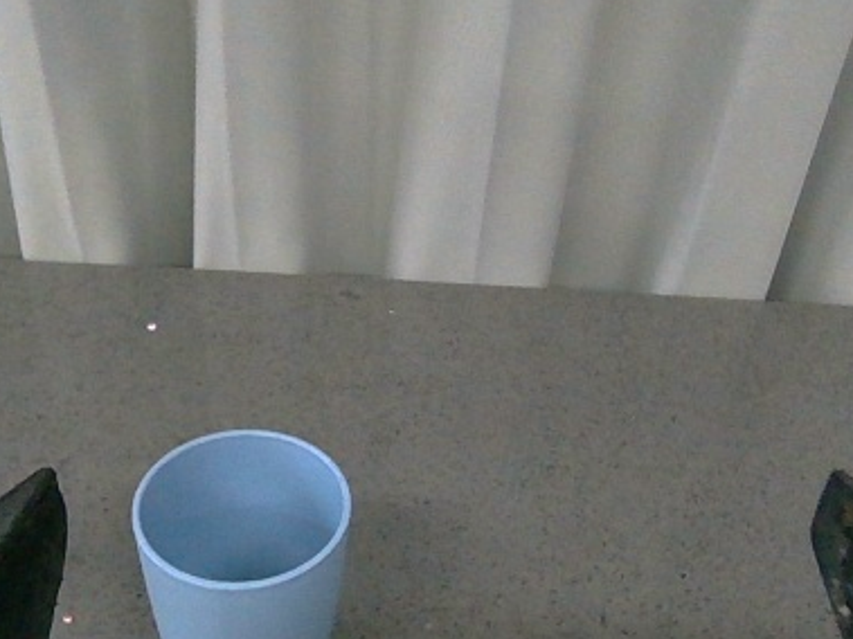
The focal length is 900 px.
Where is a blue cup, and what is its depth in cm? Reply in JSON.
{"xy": [241, 514], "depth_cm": 38.5}
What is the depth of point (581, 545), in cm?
45.9
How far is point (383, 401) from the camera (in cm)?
55.9
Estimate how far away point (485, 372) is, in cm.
58.8
